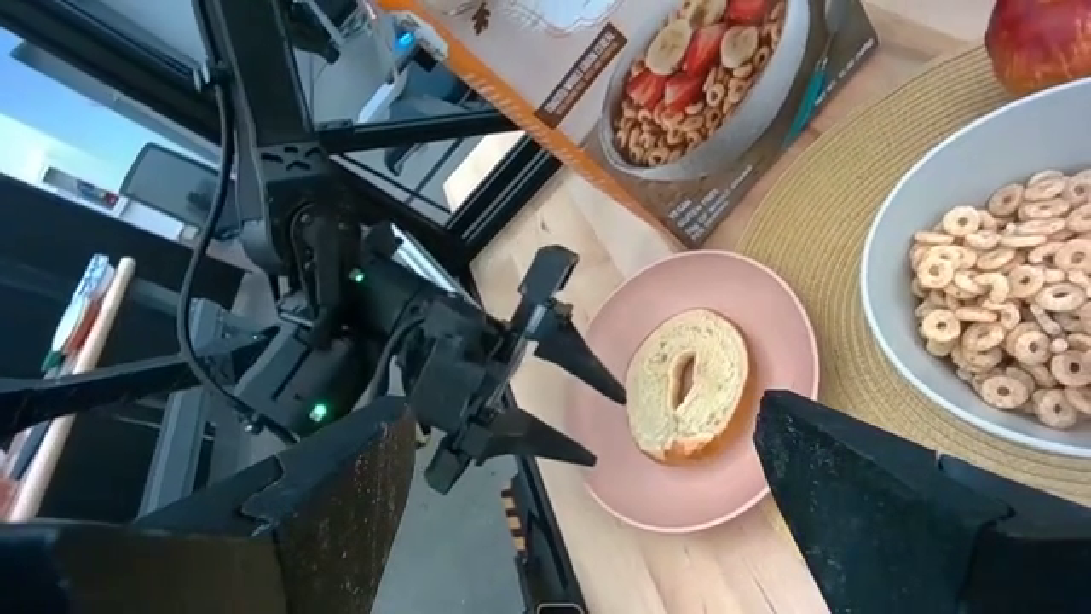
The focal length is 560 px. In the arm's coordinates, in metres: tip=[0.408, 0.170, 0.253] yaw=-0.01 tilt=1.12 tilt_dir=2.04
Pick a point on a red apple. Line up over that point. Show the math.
Red apple: pixel (1040, 28)
Where the gripper would land: (929, 558)
Error right in the picture ~ 0.131 m
Error up in the picture ~ 0.205 m
Picture right, in the arm's axes = (cos(yaw), sin(yaw)) = (cos(-0.01), sin(-0.01)) = (1.000, -0.010)
Picture up, in the arm's axes = (-sin(yaw), cos(yaw)) = (0.010, 1.000)
Move = error right * picture right + error up * picture up = 0.131 * (1.000, -0.010) + 0.205 * (0.010, 1.000) = (0.133, 0.204) m
New position = tip + move = (0.408, 0.170) + (0.133, 0.204) = (0.541, 0.374) m
Distance to move = sqrt(0.133**2 + 0.204**2) = 0.244 m
Lined up already (within 0.02 m)? 0.244 >= 0.02, so no
